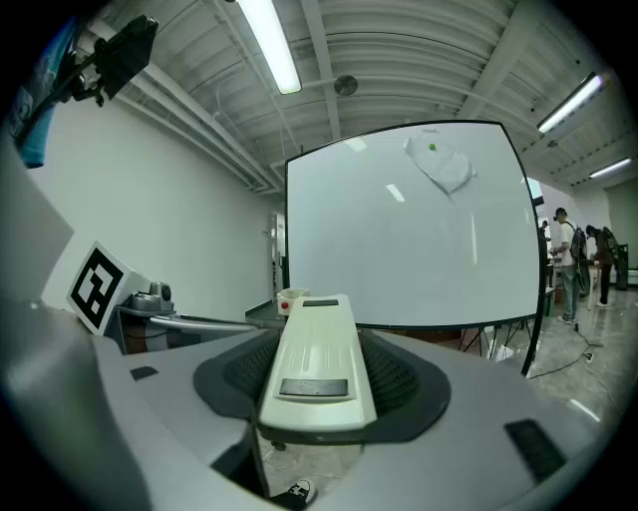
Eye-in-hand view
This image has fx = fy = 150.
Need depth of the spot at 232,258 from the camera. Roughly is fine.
~221 centimeters
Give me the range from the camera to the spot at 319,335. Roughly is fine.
~9 centimeters
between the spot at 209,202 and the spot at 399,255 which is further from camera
the spot at 209,202
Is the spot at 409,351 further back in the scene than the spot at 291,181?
no
